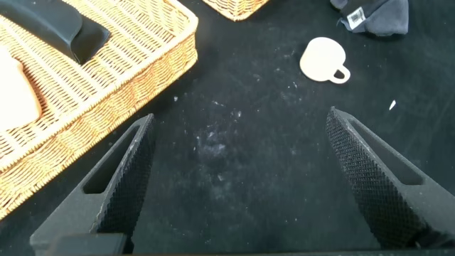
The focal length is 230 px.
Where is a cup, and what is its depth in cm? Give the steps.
Pixel: (321, 58)
Opposite edges: (323, 81), (328, 38)
Size in pixels = √((328 − 323)² + (81 − 38)²) = 43 px
Actual size ≈ 6.3 cm
Depth = focal length × actual size ÷ size in pixels = 230 × 6.3 ÷ 43 = 33.7 cm
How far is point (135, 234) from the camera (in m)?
0.25
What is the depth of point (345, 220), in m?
0.27
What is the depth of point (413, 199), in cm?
7.0
